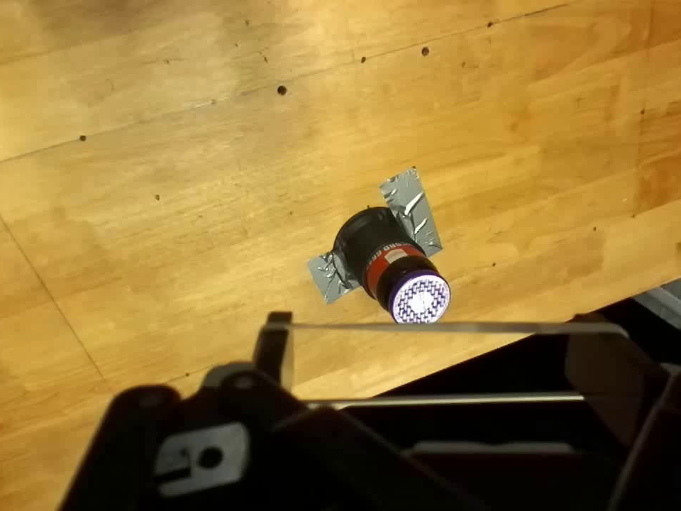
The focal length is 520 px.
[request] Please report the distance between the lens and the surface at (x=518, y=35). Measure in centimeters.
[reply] 57.6 centimeters
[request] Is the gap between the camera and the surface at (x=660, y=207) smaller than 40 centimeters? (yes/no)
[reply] no
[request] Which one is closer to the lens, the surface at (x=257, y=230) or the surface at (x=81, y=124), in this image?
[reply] the surface at (x=81, y=124)
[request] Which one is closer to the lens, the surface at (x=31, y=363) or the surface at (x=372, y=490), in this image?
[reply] the surface at (x=372, y=490)
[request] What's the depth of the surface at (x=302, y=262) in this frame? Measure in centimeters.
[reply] 62.3 centimeters
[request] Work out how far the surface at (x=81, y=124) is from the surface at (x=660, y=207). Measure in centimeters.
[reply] 75.2 centimeters
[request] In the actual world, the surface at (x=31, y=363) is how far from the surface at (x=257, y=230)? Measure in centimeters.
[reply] 29.6 centimeters
